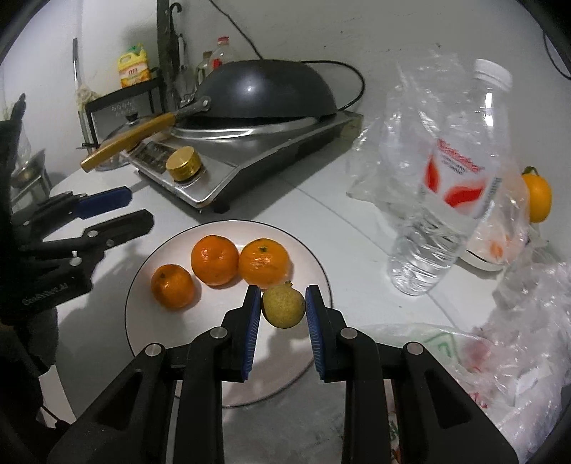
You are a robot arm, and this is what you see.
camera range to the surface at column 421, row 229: 6.3 inches.
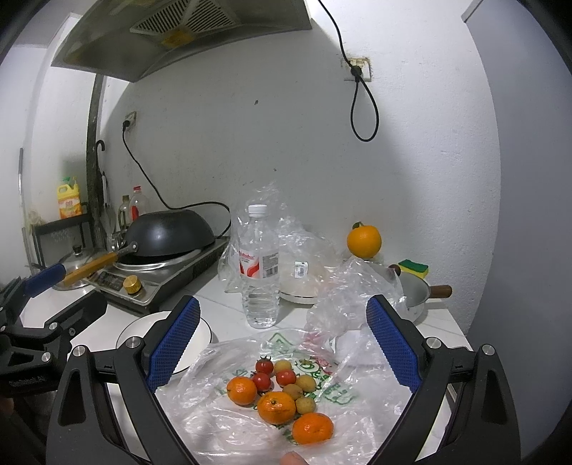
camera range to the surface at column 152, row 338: 2.9 inches.
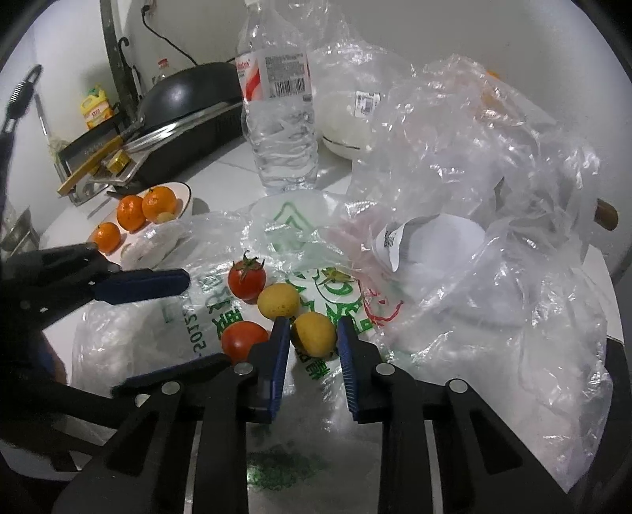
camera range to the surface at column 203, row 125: 13.3 inches.
